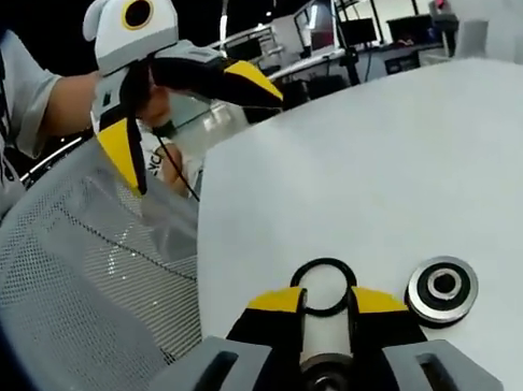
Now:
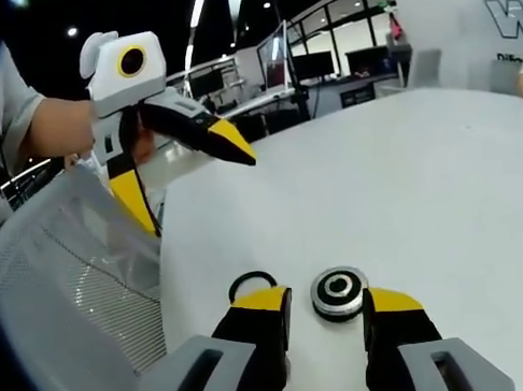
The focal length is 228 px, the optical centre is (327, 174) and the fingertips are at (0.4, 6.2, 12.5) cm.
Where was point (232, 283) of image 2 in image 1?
[298, 268]
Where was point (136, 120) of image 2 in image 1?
[146, 78]
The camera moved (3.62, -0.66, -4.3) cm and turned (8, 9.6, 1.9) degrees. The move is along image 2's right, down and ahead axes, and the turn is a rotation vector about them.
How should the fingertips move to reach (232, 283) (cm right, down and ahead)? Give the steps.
Match in image 1: (298, 268)
Lens distortion: too large to triangulate
Estimated depth ~ 18.4 cm
Right of the camera ~ -8.9 cm
Down from the camera ~ 10.2 cm
Offset = (right, down, depth) - fingertips = (-8.9, 10.2, 18.4) - (0.4, 6.2, 12.5) = (-9.3, 4.0, 5.9) cm
Between the fingers? no
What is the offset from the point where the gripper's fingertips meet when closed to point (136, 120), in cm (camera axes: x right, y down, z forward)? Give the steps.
Match in image 1: (146, 78)
Lens distortion: too large to triangulate
Estimated depth ~ 16.1 cm
Right of the camera ~ -18.8 cm
Down from the camera ~ -5.3 cm
Offset = (right, down, depth) - fingertips = (-18.8, -5.3, 16.1) - (0.4, 6.2, 12.5) = (-19.2, -11.5, 3.6) cm
Between the fingers? no
